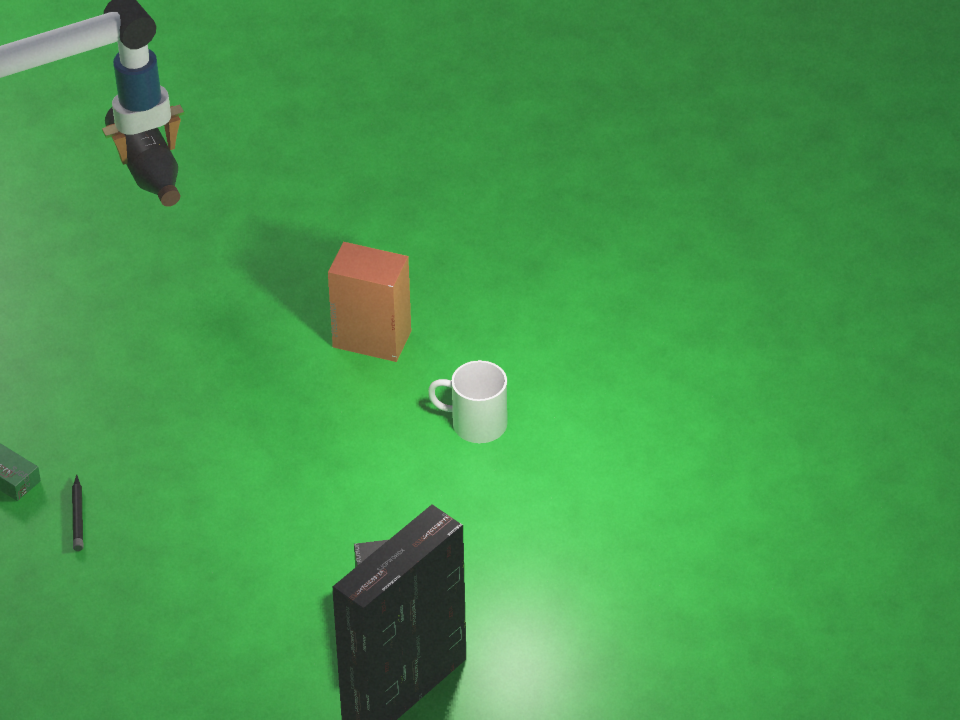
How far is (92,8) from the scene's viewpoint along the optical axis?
5.483m

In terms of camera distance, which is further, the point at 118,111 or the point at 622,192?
the point at 622,192

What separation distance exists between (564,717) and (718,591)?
1.007 feet

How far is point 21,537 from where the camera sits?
4.689m

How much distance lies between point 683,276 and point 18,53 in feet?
3.538

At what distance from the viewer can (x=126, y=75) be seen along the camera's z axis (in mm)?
4752

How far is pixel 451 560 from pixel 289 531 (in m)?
0.413

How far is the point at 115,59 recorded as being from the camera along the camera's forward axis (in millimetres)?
4769

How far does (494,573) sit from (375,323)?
0.458 meters

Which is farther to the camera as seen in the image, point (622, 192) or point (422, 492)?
point (622, 192)

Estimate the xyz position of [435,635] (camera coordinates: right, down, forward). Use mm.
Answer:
(-59, 367, 4420)

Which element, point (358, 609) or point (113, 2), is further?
point (113, 2)

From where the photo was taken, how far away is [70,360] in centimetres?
492.7

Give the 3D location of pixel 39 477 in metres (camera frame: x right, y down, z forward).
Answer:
(-0.631, 0.168, 4.754)

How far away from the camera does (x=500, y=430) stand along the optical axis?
4.802 m

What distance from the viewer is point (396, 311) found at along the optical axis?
15.910 ft

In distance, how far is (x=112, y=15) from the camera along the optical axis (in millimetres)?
4692
